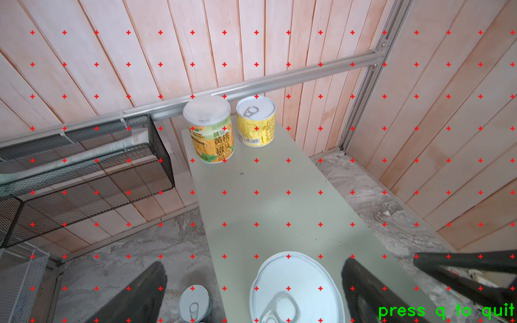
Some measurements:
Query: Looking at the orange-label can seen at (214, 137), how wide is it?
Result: about 0.069 metres
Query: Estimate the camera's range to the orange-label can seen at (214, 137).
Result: about 0.297 metres
